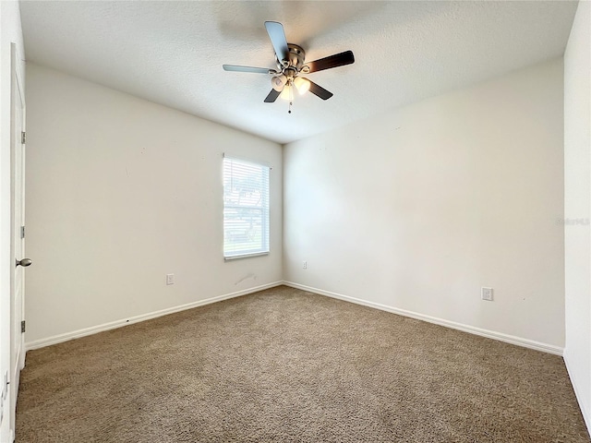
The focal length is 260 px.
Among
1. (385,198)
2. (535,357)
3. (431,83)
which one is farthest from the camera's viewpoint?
(385,198)

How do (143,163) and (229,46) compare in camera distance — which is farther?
(143,163)

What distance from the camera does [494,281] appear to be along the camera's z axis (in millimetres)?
2436

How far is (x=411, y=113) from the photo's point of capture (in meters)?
2.97

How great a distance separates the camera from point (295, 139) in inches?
166

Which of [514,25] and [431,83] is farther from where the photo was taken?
[431,83]

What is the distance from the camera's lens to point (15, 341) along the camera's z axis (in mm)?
1588

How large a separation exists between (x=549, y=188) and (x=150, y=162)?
153 inches

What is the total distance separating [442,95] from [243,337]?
10.6ft

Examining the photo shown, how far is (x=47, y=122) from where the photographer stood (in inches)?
90.8

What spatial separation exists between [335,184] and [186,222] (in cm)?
210

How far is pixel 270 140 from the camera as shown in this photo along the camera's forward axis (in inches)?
167

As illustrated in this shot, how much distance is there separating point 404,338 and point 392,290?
2.47 ft

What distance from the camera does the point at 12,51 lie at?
1.41 m

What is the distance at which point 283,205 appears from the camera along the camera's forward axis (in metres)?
4.47

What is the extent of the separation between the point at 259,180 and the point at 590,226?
3.56m

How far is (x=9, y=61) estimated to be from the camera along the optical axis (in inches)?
53.3

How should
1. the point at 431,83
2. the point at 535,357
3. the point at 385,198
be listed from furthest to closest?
the point at 385,198 → the point at 431,83 → the point at 535,357

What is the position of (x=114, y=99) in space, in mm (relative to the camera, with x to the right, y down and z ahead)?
(-1887, -1272, 2674)

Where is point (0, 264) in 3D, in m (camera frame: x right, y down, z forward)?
(-1.26, 0.18, 1.10)

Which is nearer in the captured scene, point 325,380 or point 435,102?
point 325,380

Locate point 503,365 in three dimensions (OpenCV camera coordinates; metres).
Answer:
(1.61, 1.12, 1.99)

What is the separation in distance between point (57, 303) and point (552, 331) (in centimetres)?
435
